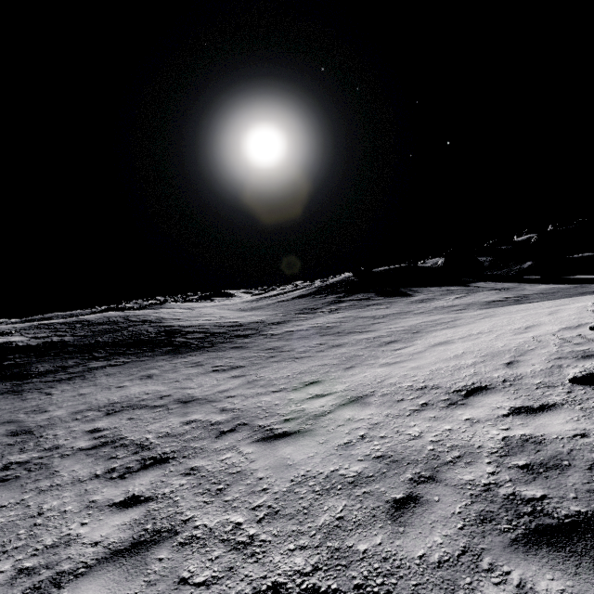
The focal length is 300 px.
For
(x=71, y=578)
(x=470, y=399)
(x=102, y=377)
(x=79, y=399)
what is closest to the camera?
(x=71, y=578)

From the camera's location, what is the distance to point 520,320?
8.71 metres

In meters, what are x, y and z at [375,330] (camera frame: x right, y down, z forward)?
(3.59, 1.55, 13.59)

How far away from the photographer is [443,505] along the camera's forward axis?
2.93 metres

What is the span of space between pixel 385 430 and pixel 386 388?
6.31 feet

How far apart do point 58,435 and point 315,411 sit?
6745 mm

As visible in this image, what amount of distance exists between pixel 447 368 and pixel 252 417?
14.6 ft

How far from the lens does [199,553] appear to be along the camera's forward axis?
10.5 feet

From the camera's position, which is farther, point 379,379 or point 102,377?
point 102,377

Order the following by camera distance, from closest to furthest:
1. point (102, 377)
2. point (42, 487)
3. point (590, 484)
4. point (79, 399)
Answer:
point (590, 484)
point (42, 487)
point (79, 399)
point (102, 377)

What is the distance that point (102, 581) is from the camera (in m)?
3.11

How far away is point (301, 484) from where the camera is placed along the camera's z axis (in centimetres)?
387

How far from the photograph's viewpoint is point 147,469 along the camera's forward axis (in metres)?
5.36

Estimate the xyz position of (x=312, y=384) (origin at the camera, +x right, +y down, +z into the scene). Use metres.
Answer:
(0.42, 2.39, 8.08)

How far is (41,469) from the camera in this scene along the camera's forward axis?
6055mm

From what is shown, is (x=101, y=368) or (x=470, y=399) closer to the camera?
(x=470, y=399)

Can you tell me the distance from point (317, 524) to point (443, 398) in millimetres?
3094

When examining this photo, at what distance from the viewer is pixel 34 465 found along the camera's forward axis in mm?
6270

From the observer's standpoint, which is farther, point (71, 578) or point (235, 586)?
point (71, 578)

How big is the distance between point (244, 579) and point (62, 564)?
2436 mm

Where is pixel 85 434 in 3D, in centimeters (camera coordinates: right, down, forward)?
(-530, 346, 745)

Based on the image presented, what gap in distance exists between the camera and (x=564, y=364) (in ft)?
16.5

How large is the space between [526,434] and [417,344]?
625 cm
